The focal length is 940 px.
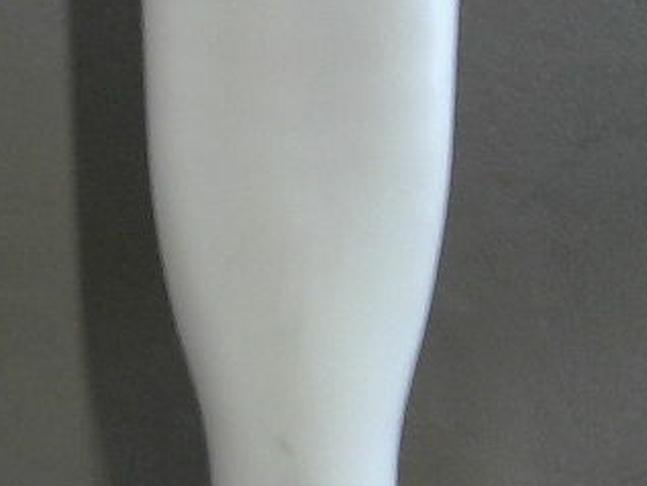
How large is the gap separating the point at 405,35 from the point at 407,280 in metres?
0.03

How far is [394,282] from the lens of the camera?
12.4cm

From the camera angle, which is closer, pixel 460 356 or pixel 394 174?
pixel 394 174

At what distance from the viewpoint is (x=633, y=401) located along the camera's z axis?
0.635ft

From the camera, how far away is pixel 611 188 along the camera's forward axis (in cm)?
18.7

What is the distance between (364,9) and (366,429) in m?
0.05

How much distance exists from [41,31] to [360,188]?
0.09 meters

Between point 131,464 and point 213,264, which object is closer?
point 213,264

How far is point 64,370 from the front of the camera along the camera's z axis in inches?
7.29

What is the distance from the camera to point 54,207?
18.0 centimetres

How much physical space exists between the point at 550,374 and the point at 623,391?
0.01 m

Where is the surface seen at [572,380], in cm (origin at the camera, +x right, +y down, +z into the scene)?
(4.7, 2.6, 19.2)

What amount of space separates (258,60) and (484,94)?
7.8 centimetres

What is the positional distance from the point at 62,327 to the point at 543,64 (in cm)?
10.6

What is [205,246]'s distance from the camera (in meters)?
0.12

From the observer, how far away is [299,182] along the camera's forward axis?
0.12 meters

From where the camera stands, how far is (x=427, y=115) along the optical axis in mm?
125

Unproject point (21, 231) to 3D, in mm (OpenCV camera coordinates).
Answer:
(-59, -2, 180)

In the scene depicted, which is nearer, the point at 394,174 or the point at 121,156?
the point at 394,174

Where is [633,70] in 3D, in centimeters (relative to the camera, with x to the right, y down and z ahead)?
(5.8, -3.3, 18.4)

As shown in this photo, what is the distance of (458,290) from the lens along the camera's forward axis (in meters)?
0.19
